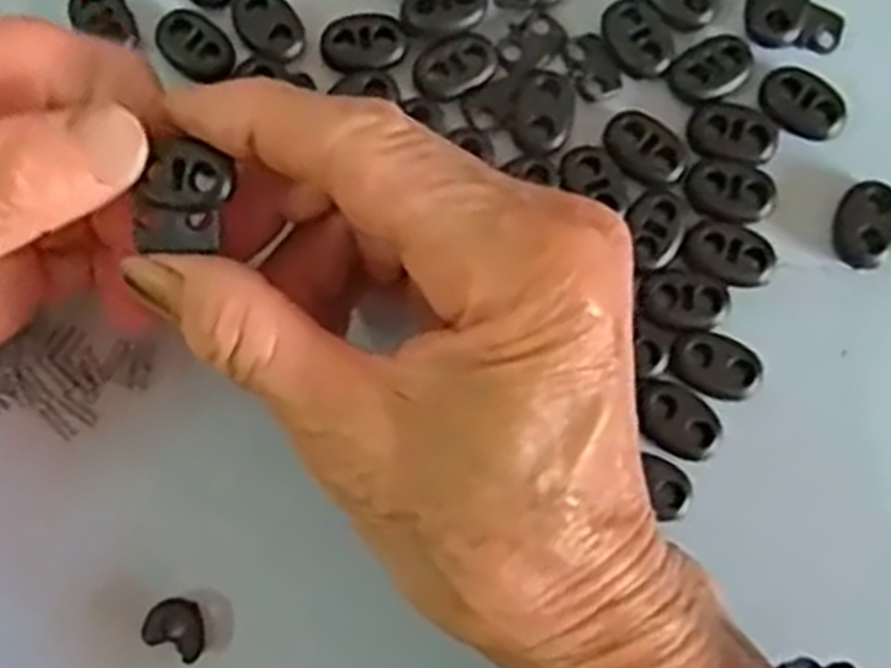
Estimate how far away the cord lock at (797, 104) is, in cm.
29.4
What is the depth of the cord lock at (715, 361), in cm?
28.2
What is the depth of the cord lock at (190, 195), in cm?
23.3
